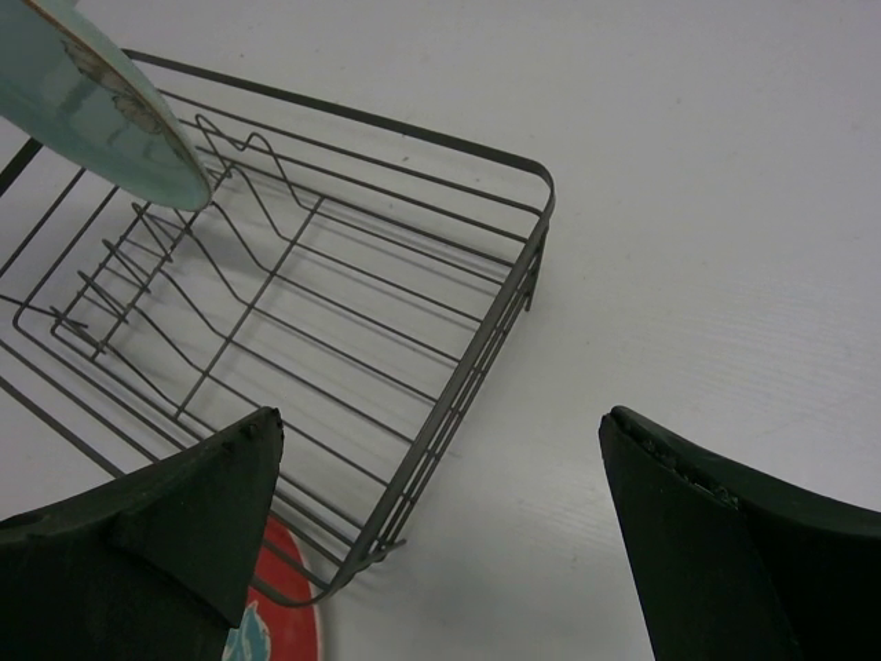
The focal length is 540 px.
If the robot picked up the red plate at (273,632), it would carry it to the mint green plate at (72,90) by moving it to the left in the frame.
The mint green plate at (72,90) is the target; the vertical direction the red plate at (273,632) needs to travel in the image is up.
